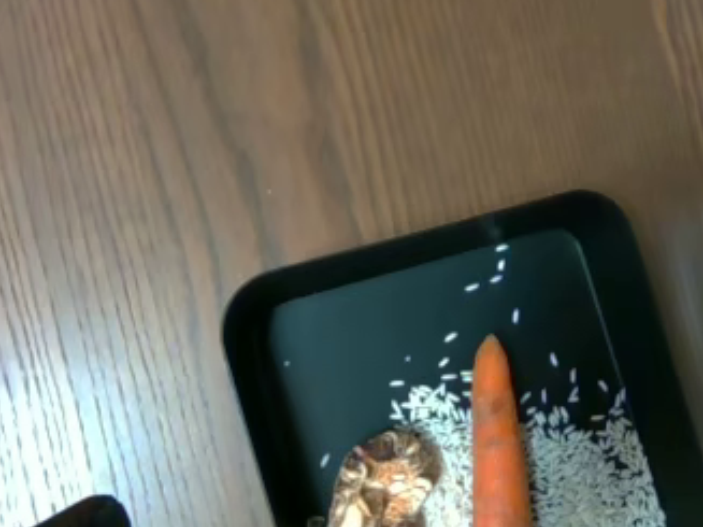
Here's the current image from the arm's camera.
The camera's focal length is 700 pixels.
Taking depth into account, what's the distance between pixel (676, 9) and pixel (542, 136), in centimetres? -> 11.3
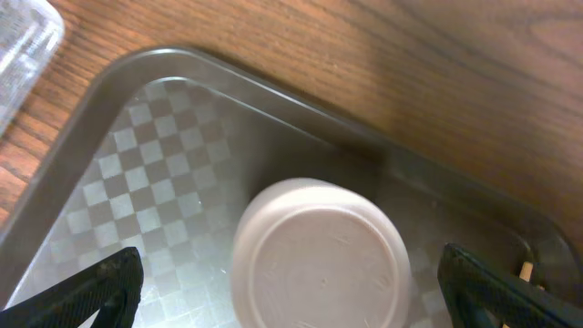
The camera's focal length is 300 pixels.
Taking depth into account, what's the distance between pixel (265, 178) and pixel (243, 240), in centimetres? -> 8.6
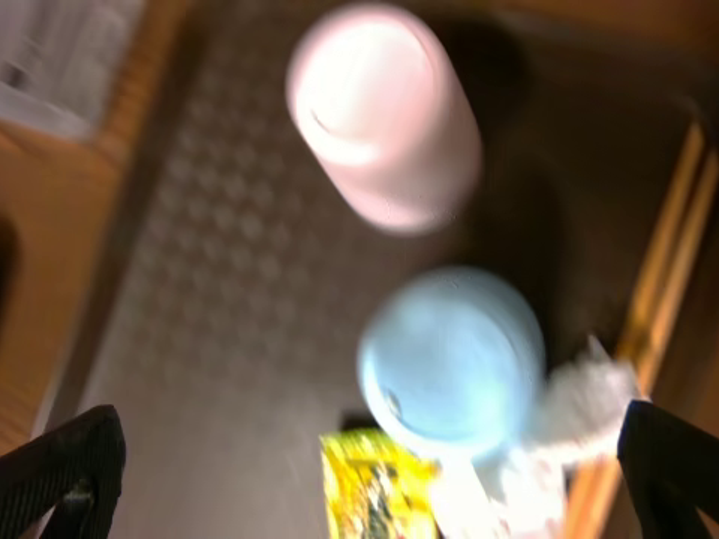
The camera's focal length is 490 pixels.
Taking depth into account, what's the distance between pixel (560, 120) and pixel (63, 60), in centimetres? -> 25.7
